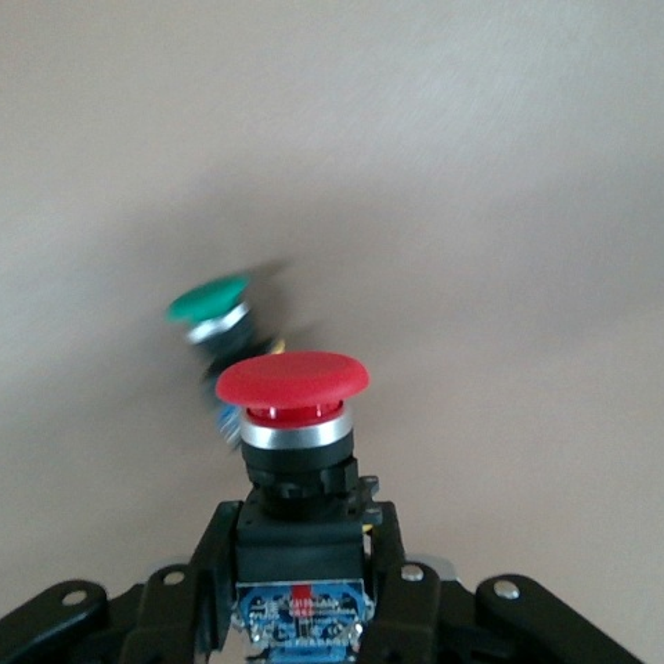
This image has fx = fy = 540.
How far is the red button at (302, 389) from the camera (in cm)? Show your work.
Real span: about 4.0 cm
Endpoints: (216, 389), (363, 389)
Apparent span = 363 - 216 = 147 px
Depth = focal length * real span / apparent span = 540 * 4.0 / 147 = 14.7 cm
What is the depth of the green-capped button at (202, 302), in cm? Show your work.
Real span: about 4.0 cm
Endpoints: (166, 315), (246, 288)
Apparent span = sqrt((246 - 166)^2 + (315 - 288)^2) = 84 px
Depth = focal length * real span / apparent span = 540 * 4.0 / 84 = 25.7 cm
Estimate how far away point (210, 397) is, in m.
0.28
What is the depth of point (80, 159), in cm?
25.8
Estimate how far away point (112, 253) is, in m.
0.27
